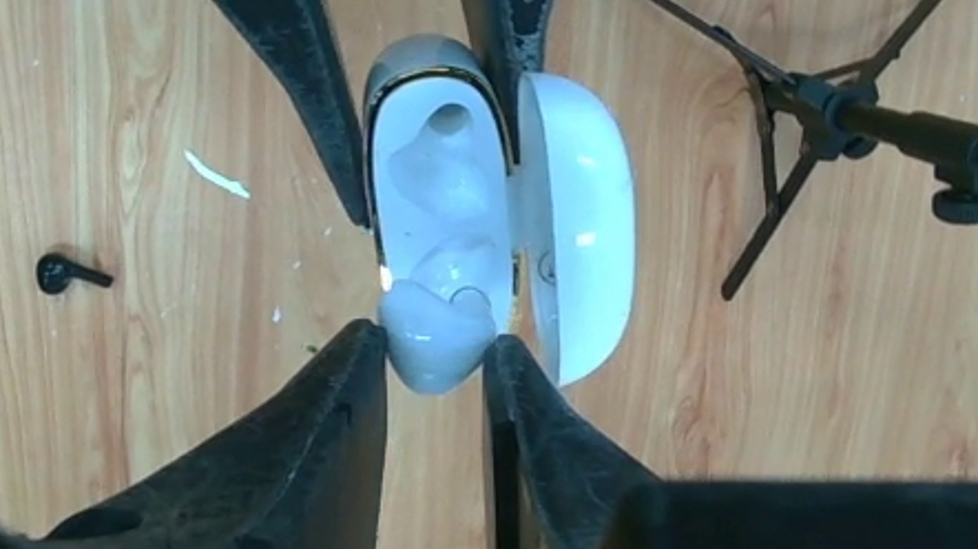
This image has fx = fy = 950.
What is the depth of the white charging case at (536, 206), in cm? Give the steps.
Real size ≈ 4.1 cm
Edges: (373, 218), (634, 200)
Size in pixels = √((634 − 373)² + (218 − 200)²) = 262 px
Depth = focal length × real size / size in pixels = 950 × 4.1 / 262 = 14.9 cm
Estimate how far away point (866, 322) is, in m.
0.54
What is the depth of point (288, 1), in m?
0.13
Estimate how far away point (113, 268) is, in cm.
42.1
